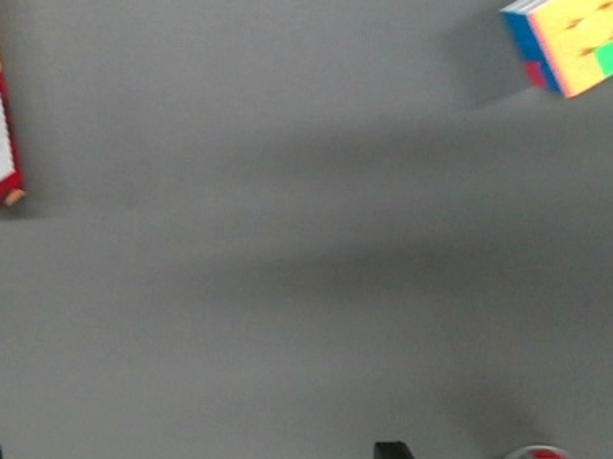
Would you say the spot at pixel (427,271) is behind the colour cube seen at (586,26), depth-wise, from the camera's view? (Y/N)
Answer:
Y
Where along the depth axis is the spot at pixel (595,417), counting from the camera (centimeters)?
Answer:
~52.6 cm
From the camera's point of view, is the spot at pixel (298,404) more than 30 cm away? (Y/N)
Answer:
Y
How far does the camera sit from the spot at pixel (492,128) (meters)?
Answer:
~0.447 m
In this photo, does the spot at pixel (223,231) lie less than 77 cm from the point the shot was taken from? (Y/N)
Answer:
Y
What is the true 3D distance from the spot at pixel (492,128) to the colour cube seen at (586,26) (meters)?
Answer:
~0.088 m
